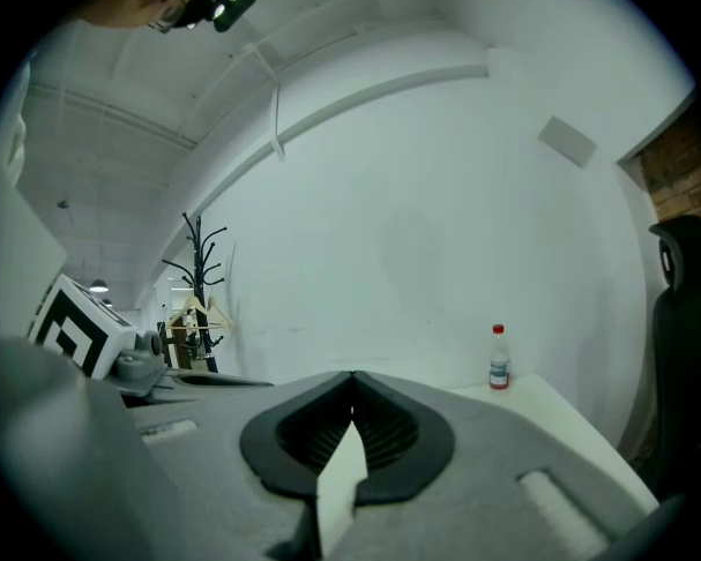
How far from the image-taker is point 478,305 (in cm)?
51.2

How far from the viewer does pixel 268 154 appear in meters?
0.973

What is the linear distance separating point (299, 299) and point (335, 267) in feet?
0.785

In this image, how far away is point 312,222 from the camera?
790mm

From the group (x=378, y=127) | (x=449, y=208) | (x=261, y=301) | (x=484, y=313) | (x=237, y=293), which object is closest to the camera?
(x=484, y=313)

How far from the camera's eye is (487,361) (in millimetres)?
481

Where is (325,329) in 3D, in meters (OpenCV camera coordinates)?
(-0.111, 0.214, 0.740)

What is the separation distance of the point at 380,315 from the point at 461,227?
0.438 metres

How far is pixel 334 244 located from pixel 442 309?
0.502 m

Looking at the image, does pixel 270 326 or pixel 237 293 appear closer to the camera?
pixel 270 326

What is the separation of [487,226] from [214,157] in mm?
2255

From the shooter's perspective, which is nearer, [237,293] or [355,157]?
[355,157]

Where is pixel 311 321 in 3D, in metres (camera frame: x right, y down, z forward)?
(-0.179, 0.187, 0.771)

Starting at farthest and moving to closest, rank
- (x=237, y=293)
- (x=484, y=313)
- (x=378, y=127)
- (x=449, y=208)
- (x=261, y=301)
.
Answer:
1. (x=237, y=293)
2. (x=261, y=301)
3. (x=378, y=127)
4. (x=449, y=208)
5. (x=484, y=313)

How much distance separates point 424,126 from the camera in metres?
0.593

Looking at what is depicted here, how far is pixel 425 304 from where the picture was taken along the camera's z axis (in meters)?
0.585

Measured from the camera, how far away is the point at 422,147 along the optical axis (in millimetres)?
599

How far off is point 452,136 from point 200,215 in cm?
209.3

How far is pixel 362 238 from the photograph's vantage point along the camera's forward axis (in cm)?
68.8

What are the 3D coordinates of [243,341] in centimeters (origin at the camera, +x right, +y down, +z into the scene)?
(-68.8, 38.8, 98.3)

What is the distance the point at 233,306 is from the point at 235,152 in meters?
1.222

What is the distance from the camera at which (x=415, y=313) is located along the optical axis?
0.598 meters

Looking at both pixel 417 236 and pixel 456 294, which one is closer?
pixel 456 294
